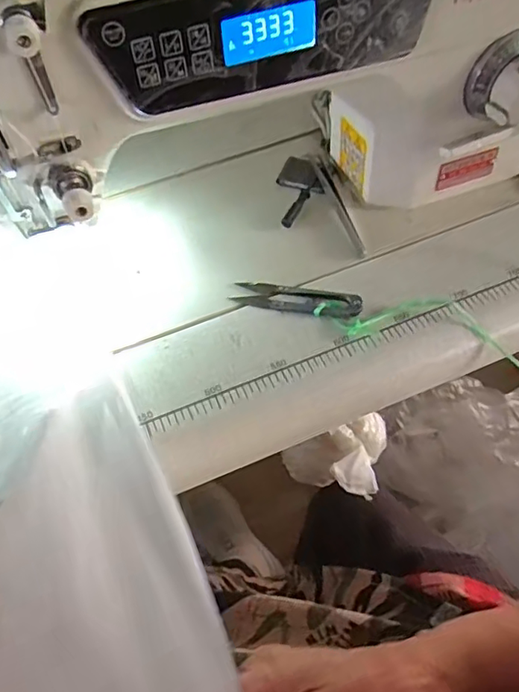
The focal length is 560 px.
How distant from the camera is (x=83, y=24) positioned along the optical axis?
280 mm

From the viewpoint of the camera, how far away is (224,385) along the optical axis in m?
0.39

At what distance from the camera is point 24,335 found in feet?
1.34

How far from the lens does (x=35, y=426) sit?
350mm

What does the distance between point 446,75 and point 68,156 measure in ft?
0.84

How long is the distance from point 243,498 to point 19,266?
0.65m

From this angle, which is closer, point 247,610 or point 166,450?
point 166,450

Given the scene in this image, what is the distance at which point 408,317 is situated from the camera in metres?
0.41

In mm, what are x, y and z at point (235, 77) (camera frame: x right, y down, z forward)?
(-14, -157, 326)

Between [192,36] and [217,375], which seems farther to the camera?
[217,375]

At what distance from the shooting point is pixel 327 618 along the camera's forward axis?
1.380 ft

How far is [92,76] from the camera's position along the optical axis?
0.30 m

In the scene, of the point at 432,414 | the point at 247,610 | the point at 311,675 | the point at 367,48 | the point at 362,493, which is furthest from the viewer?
the point at 432,414

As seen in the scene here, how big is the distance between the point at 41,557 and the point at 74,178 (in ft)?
0.72

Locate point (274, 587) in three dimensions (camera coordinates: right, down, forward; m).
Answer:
(0.018, 0.306, 0.705)

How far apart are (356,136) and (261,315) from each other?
0.16 m

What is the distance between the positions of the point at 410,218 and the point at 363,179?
0.05 m

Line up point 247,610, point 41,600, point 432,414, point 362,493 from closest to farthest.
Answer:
point 41,600 → point 247,610 → point 362,493 → point 432,414

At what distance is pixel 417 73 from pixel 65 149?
9.13 inches

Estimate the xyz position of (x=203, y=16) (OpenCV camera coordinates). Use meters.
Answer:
(-0.030, -0.176, 0.296)

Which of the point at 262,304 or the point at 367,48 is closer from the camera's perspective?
the point at 367,48

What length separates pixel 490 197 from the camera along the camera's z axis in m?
0.45

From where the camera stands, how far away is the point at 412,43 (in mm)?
348
